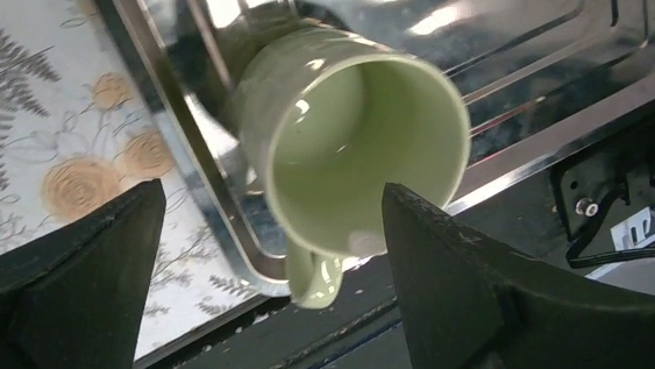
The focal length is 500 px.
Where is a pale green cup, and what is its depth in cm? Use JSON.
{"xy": [349, 111], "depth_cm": 28.5}
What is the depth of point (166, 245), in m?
0.287
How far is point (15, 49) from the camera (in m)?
0.234
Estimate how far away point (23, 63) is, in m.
0.237
